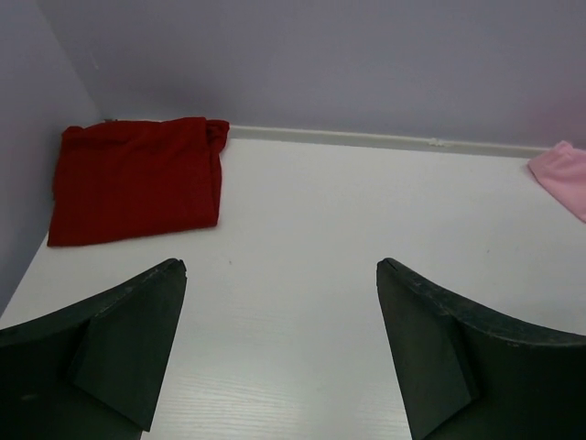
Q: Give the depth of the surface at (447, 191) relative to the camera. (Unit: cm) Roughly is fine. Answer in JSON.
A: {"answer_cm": 57}
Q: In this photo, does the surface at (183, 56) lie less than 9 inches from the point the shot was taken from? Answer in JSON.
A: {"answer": false}
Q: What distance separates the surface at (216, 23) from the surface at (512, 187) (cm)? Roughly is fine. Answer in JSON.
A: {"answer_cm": 52}
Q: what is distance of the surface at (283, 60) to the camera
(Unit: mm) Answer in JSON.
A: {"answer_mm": 541}
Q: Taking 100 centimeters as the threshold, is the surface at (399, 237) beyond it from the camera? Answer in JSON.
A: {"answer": false}
